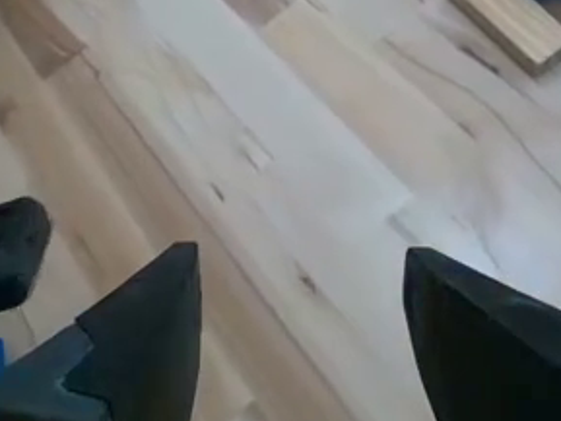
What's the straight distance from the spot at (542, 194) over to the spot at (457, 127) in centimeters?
5.6
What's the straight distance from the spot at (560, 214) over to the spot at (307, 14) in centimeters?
18.8
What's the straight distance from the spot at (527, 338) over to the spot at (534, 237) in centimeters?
26.2
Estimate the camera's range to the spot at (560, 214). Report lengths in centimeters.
31.7
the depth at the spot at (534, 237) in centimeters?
31.7
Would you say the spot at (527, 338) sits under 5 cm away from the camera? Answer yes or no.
no
